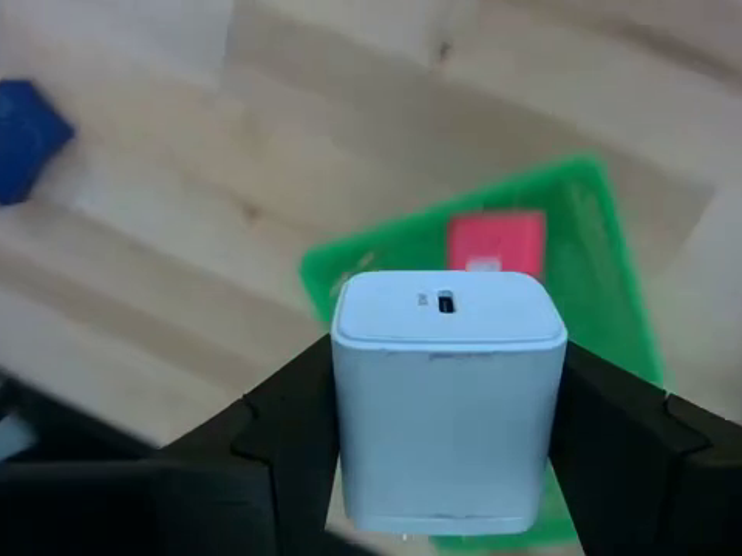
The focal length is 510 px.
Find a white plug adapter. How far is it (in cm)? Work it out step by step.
Location: (450, 339)
Opposite edges: (337, 403), (555, 403)
Size in pixels = 555 - 337 = 218 px
Physical size ~ 3.6 cm
Distance = focal length * physical size / size in pixels = 510 * 3.6 / 218 = 8.4 cm
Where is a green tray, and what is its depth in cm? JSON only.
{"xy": [591, 277], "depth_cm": 18.2}
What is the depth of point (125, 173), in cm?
26.2
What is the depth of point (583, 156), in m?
0.208
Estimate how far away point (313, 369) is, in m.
0.086
